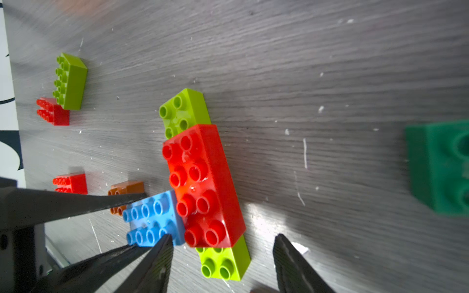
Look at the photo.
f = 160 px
If someone looked at this image through the back of the sheet, on which side of the green brick at (72, 70) would they see the blue brick at (152, 216), right or left?
Left
Looking from the camera, where would a wedge on the blue brick at (152, 216) stop it from drifting sideways into the green brick at (72, 70), left or right?
Left
If someone denied that the blue brick at (152, 216) is nearer the camera than the green brick at (72, 70), would they be right or wrong?
Wrong
